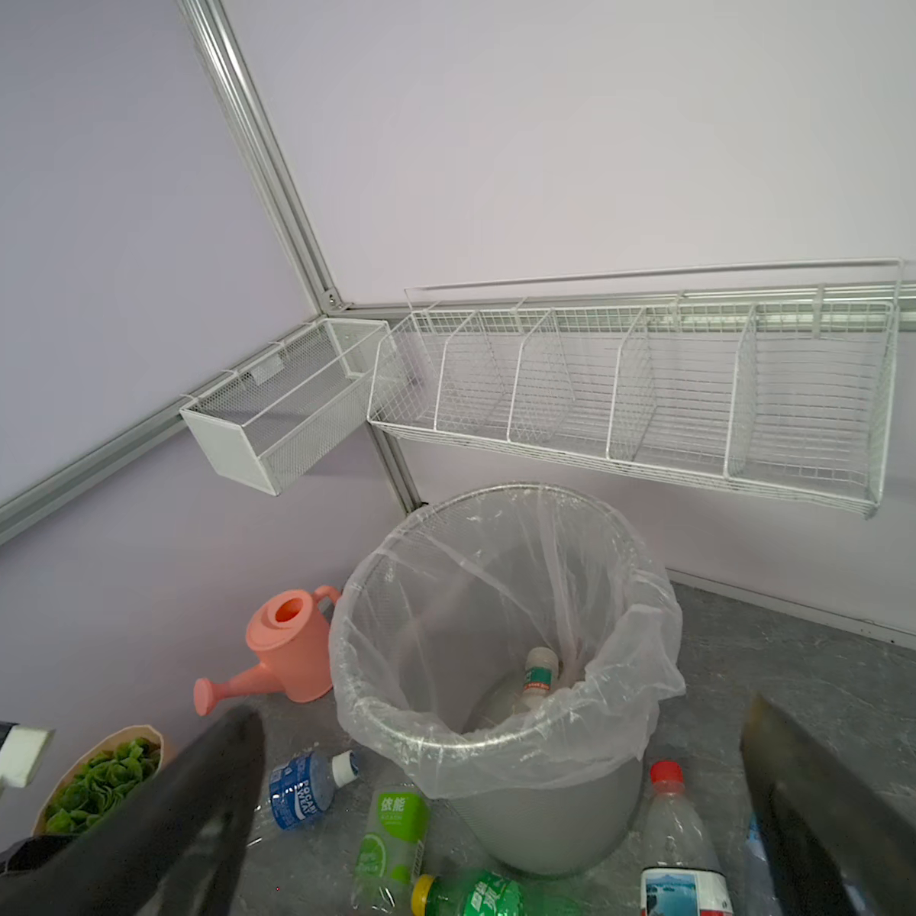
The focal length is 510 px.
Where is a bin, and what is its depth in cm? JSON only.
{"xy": [475, 746], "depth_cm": 34.0}
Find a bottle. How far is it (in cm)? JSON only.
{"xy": [540, 668], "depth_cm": 60.7}
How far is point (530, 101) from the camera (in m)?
0.504
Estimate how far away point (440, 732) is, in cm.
35.1
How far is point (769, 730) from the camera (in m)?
0.086
